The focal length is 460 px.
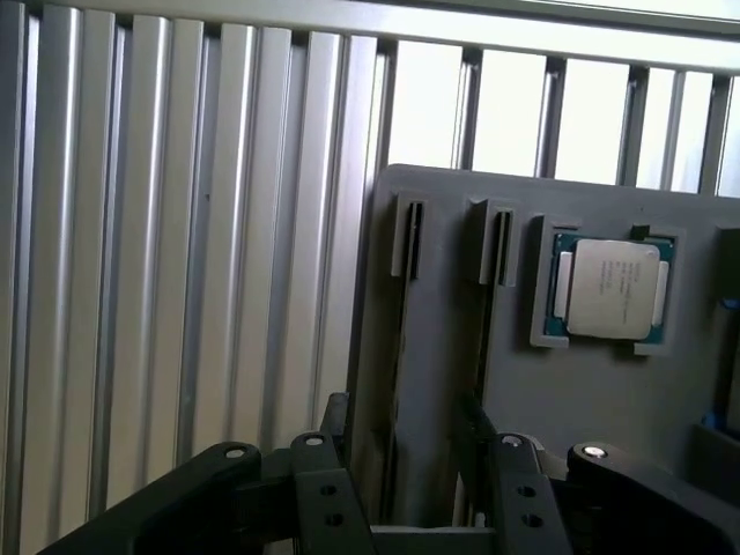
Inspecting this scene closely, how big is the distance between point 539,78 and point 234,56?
143mm

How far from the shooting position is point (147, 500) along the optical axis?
82mm

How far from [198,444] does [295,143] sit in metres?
0.152

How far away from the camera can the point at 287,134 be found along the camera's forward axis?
21.5 cm

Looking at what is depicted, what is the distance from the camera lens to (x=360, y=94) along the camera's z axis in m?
0.213

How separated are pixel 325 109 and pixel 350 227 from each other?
56 millimetres

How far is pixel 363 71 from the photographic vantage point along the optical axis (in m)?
0.212

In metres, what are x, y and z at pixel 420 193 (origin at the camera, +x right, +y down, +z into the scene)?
(0.021, -0.037, 0.188)

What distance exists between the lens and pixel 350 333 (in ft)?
0.716

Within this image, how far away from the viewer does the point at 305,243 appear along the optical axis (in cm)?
21.6

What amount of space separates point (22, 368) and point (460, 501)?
8.46 inches

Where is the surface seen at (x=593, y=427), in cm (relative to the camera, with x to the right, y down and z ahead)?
(10.7, 6.8, 21.4)

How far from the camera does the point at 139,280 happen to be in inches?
8.45

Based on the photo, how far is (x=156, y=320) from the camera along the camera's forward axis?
216mm

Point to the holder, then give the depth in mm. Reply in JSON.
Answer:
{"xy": [578, 406], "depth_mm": 213}

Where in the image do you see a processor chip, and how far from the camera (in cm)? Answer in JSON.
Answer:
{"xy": [609, 289], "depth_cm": 19.6}
